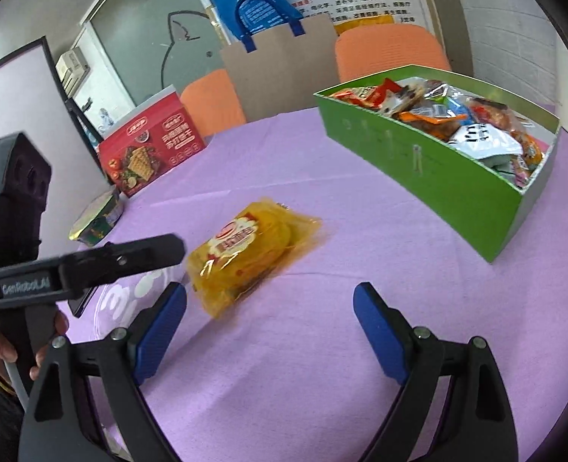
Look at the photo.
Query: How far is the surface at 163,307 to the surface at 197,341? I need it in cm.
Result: ~10.1 cm
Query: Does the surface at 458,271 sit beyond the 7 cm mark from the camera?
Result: Yes.
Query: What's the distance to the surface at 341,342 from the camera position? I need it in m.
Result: Its depth is about 0.135 m.
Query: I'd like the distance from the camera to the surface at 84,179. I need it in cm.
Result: 56.1 cm, roughly.
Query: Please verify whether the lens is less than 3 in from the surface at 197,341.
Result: No.
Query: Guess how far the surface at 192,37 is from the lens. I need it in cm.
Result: Its depth is about 81.0 cm.
